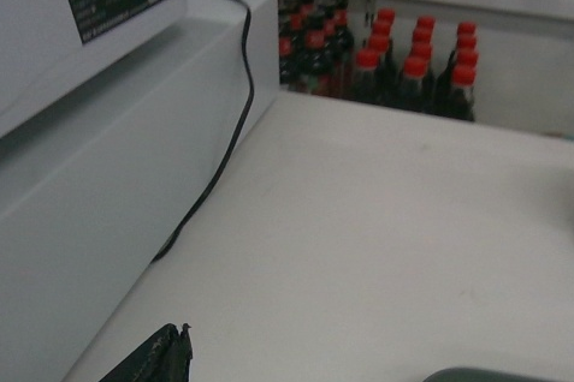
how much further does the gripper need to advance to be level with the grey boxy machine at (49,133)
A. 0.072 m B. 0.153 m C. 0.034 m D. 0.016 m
B. 0.153 m
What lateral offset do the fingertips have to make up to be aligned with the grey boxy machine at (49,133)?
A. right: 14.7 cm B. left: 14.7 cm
B. left: 14.7 cm
